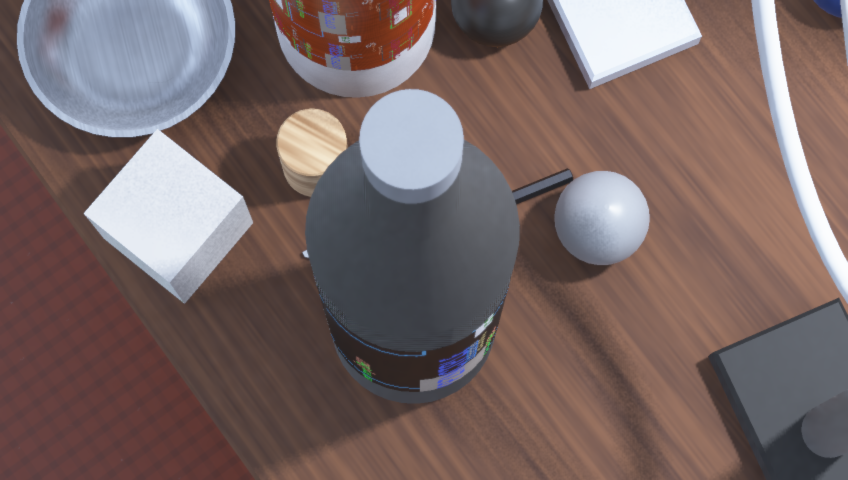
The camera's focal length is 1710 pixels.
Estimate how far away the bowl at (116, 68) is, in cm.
78.8
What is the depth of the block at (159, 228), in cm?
75.4
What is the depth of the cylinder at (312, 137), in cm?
76.5
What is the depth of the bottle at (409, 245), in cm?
60.5
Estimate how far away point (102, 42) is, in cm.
81.2
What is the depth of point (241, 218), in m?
0.773
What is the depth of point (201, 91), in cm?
79.5
